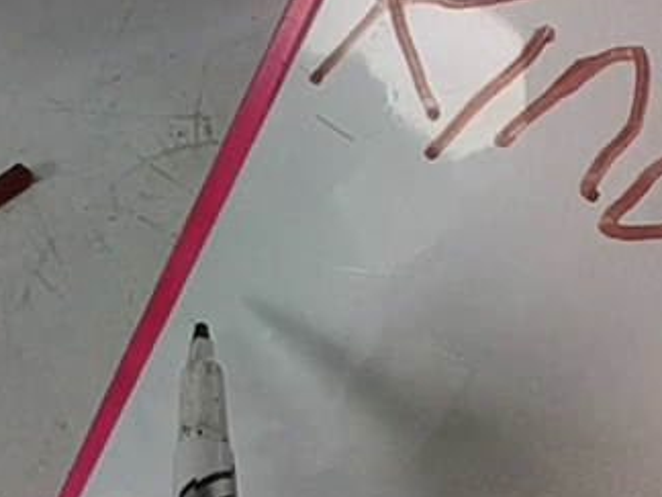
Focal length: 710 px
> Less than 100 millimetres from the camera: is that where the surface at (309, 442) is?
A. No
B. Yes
A
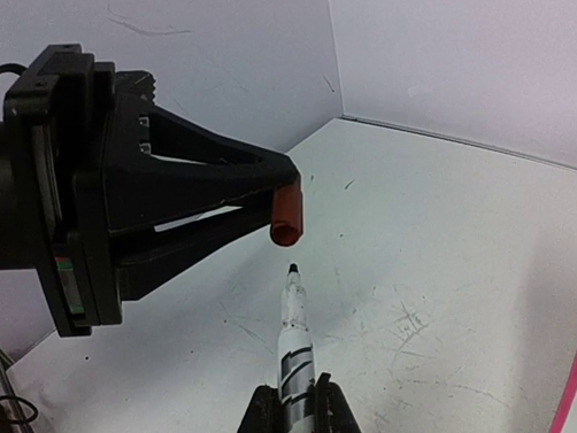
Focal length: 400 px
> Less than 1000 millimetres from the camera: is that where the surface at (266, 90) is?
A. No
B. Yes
B
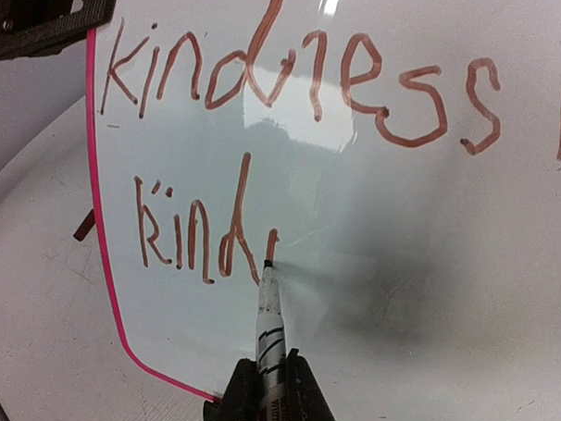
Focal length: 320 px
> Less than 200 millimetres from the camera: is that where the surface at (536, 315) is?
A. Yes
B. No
A
